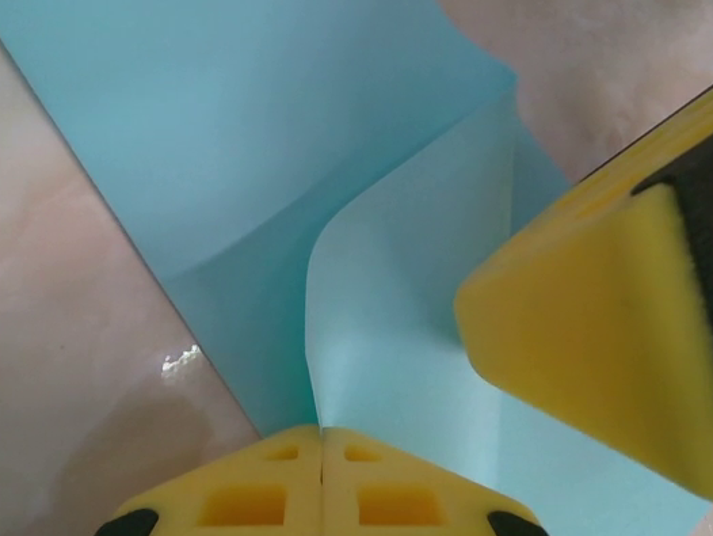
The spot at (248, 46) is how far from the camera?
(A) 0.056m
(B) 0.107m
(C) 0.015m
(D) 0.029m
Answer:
(B) 0.107m
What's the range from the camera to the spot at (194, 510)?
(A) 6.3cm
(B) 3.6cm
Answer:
(A) 6.3cm
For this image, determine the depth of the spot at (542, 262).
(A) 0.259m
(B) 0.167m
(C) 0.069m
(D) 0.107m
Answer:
(C) 0.069m
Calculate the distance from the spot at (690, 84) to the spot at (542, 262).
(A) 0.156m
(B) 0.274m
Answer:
(A) 0.156m
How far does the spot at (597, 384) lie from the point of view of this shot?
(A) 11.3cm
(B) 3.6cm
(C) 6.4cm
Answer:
(C) 6.4cm
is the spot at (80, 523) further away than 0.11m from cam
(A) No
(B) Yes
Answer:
(A) No
